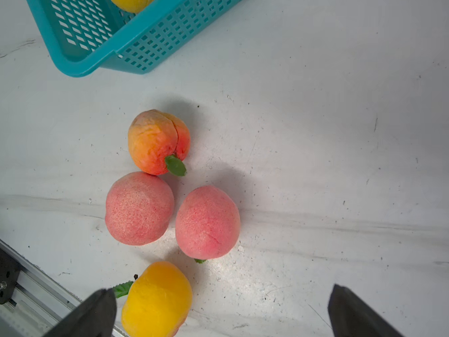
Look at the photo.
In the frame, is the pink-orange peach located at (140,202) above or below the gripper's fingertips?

Above

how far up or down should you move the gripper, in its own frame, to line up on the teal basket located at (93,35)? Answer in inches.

Up 4.2in

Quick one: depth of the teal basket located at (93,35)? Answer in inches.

10.6in

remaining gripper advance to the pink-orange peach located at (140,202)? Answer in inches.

5.4in

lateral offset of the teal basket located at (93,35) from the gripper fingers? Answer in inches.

Left 6.1in

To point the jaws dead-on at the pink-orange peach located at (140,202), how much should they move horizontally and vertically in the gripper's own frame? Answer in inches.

Left 3.4in, down 1.7in

